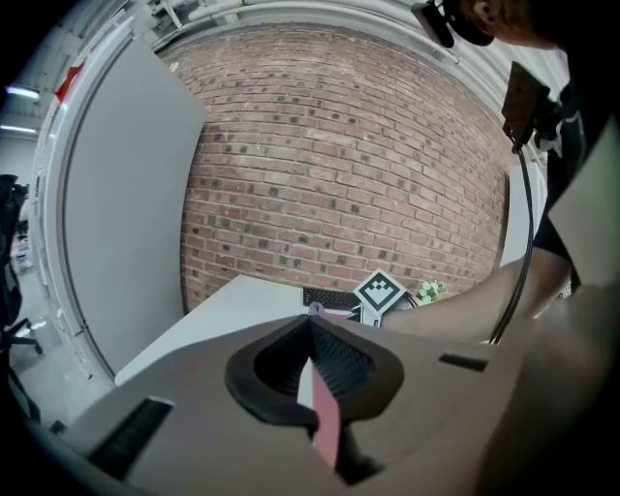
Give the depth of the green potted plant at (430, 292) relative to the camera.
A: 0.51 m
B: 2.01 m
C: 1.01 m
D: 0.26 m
A
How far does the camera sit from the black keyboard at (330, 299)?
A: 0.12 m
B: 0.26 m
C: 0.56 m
C
